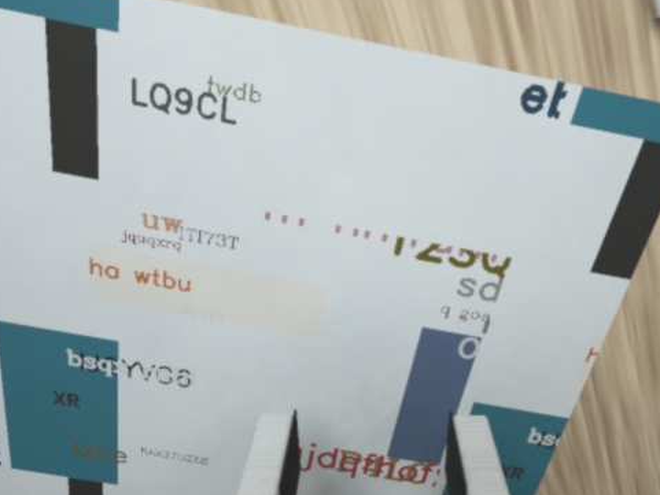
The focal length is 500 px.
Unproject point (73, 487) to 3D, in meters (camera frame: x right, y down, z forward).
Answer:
(-0.093, 0.088, 0.189)

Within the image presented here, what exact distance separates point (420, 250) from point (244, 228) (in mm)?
51

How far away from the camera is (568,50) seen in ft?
0.389

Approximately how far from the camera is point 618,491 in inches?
6.72

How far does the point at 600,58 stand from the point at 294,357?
120 mm

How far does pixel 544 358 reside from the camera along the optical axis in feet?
0.499

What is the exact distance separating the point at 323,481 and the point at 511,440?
6.8 cm

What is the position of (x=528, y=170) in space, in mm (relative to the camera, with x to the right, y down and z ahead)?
(53, -21, 130)

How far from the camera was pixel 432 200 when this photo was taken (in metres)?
0.136

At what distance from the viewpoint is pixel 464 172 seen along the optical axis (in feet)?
0.433

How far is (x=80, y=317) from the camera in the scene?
0.525ft

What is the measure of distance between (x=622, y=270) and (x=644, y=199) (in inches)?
0.85

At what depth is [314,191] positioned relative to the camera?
13.8 cm

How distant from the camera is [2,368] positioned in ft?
0.557

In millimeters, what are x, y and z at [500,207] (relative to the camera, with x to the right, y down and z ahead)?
(47, -11, 135)

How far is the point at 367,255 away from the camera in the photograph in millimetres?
144
